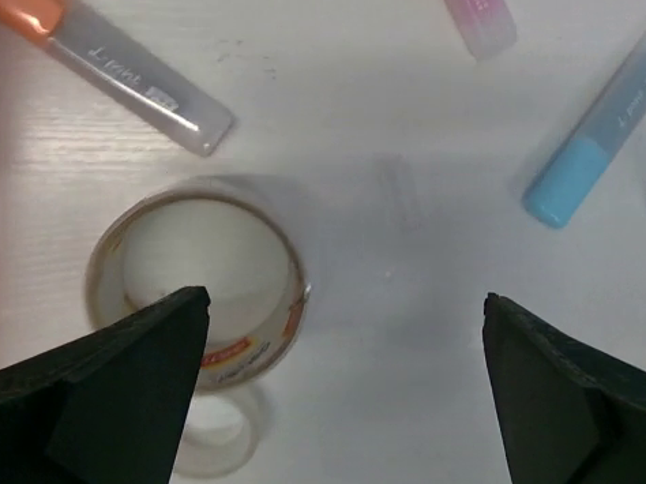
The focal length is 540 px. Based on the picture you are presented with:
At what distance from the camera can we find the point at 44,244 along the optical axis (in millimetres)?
243

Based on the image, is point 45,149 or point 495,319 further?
point 45,149

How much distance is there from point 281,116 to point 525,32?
0.125 m

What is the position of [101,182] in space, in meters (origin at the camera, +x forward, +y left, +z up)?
(0.241, 0.096, 0.026)

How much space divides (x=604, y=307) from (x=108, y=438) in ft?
0.902

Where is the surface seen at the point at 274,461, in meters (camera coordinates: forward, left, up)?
(0.280, 0.025, -0.114)

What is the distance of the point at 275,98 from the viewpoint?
24.3 centimetres

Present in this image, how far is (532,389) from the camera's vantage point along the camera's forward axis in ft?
0.329

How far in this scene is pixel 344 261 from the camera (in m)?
0.263

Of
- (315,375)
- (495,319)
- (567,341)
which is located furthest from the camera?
(315,375)

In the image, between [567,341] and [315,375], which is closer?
[567,341]

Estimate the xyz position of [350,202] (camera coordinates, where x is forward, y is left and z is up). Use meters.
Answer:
(0.257, -0.014, 0.019)

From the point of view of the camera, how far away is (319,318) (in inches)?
10.51

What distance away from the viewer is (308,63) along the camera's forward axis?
24.2 cm

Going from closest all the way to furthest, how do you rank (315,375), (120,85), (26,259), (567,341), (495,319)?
(567,341)
(495,319)
(120,85)
(26,259)
(315,375)

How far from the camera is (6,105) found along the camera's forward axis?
229 mm

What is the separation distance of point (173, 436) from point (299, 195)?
5.70 inches

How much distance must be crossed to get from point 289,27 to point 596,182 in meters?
0.166

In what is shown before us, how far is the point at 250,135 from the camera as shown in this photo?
24.5cm

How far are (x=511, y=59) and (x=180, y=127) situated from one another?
15.9 centimetres

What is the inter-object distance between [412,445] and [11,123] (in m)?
0.247

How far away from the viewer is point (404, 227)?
0.264m

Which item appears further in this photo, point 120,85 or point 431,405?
point 431,405
